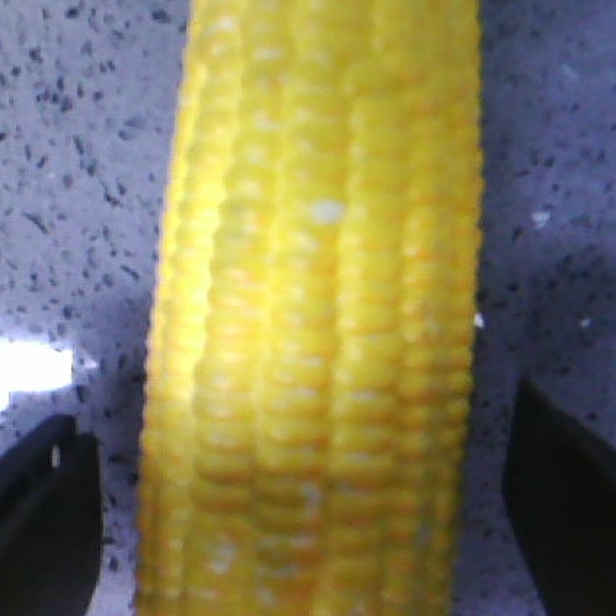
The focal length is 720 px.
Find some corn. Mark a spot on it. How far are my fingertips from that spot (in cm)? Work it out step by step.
Where the fingertips would meet: at (303, 462), depth ≈ 11.7 cm
Corn: at (313, 322), depth ≈ 8.6 cm
Forward = object depth - fingertip depth = 8.6 - 11.7 = -3.1 cm
Right of the fingertips ≈ 0.0 cm
Down from the fingertips ≈ -2.5 cm
Straight-line distance = √(forward² + right² + down²) = √((-3.1)² + 0.0² + (-2.5)²) = 4.0 cm
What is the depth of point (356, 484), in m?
0.087
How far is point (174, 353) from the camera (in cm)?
9.5
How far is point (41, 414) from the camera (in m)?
0.132
